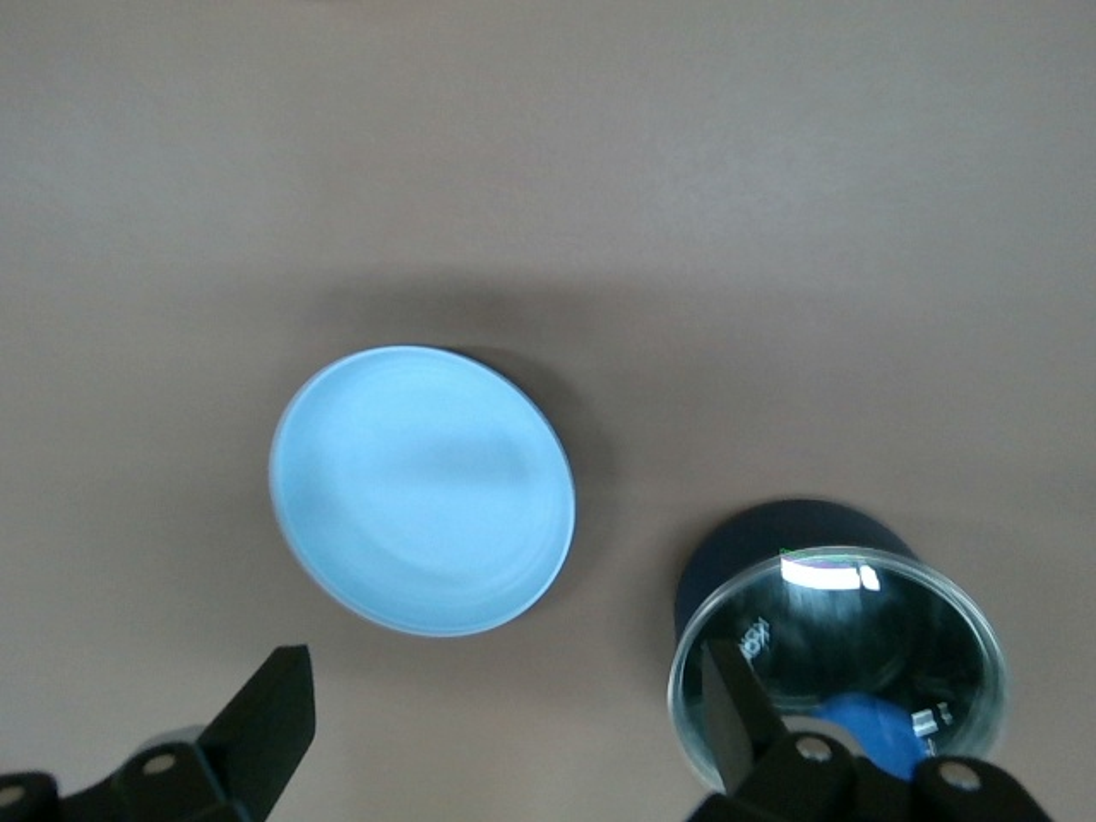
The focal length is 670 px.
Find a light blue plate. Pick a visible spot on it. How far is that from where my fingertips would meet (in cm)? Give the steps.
Where the fingertips would meet: pixel (508, 655), depth ≈ 16.4 cm
Light blue plate: pixel (423, 487), depth ≈ 44.4 cm
Ahead = object depth - fingertip depth = 44.4 - 16.4 = 28.0 cm
Right of the fingertips ≈ -7.5 cm
Down from the fingertips ≈ -1.1 cm
Distance = sqrt(ahead^2 + right^2 + down^2) = sqrt(28.0^2 + (-7.5)^2 + (-1.1)^2) = 29.0 cm
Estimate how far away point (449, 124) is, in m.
0.38
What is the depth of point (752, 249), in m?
0.38
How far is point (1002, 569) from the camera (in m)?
0.41
